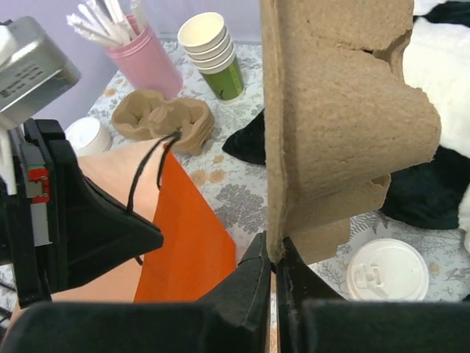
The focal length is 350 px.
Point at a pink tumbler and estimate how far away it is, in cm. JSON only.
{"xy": [140, 58], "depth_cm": 69.4}
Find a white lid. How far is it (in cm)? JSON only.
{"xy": [386, 269], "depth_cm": 39.1}
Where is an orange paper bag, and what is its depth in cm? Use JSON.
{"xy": [185, 268], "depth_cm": 36.5}
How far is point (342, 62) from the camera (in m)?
0.101
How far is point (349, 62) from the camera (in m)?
0.102
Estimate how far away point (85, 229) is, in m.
0.224
